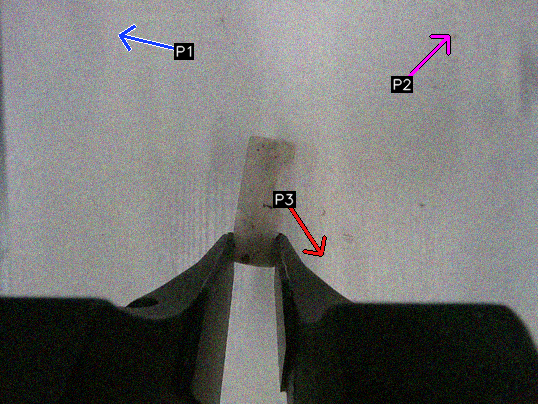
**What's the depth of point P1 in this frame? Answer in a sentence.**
Relative to the camera, point P1 sits at a depth of 19.6 cm.

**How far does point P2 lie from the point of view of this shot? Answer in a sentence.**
Measured from the camera, point P2 is 18.6 cm away.

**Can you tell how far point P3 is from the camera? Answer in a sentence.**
Judging by eye, point P3 is 19.1 cm from the camera.

